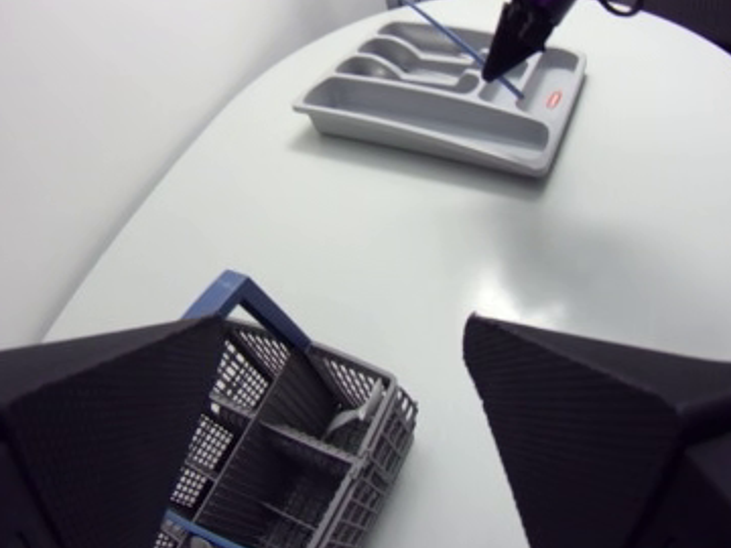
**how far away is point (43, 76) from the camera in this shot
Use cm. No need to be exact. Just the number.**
46

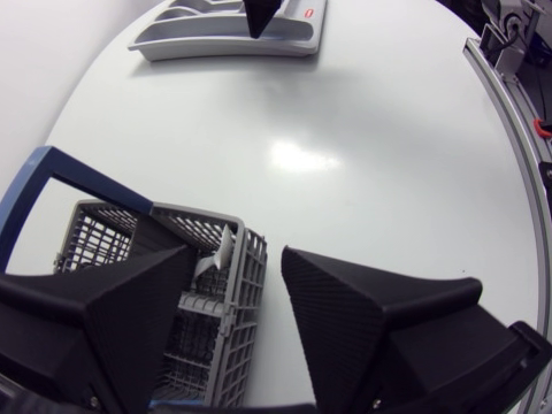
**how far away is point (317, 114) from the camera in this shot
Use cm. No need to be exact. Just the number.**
32

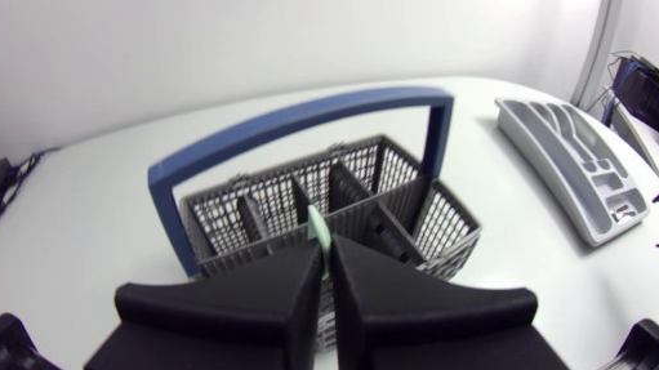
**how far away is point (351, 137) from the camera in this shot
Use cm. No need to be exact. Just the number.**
50

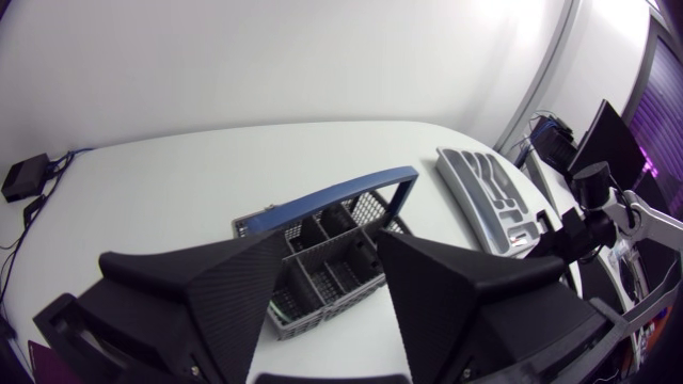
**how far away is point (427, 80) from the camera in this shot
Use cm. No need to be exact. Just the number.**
77

